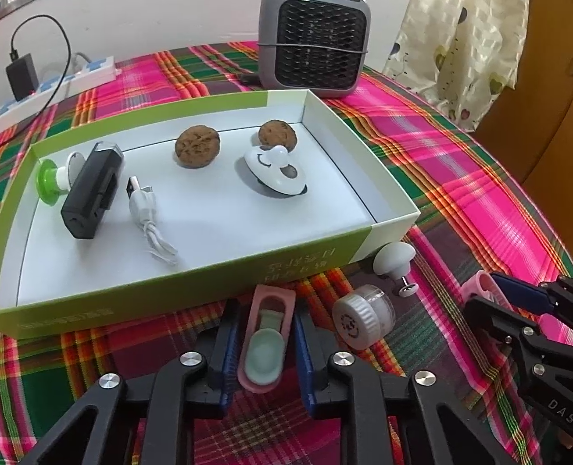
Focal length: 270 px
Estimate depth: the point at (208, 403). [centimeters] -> 6.4 cm.
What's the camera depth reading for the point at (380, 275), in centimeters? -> 15.0 cm.
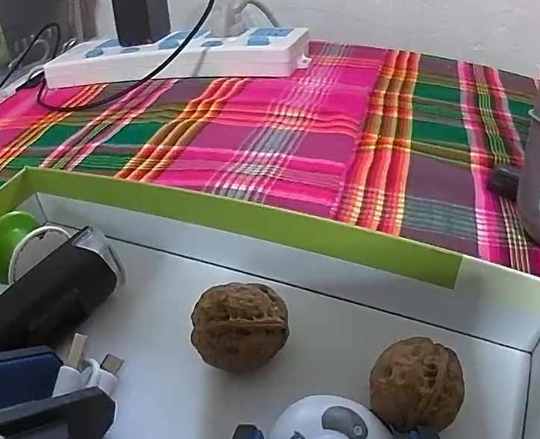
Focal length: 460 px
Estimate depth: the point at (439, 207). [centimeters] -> 21.5 cm.
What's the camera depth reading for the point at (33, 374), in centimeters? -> 13.4 cm.
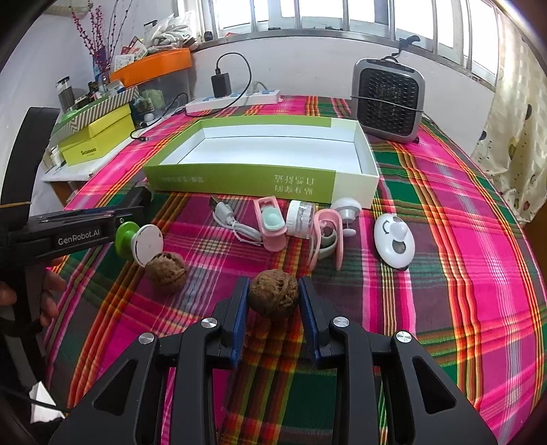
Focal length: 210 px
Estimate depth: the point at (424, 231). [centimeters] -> 15.5 cm.
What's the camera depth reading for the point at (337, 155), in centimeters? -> 23.8 cm.
